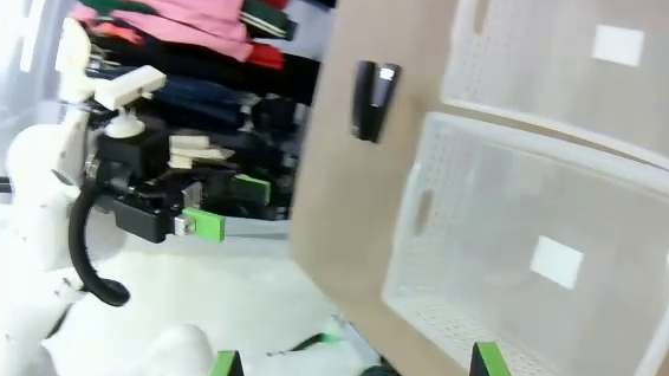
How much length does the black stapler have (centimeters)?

My estimate is 11.6 cm.

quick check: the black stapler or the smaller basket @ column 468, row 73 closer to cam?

I'd say the smaller basket.

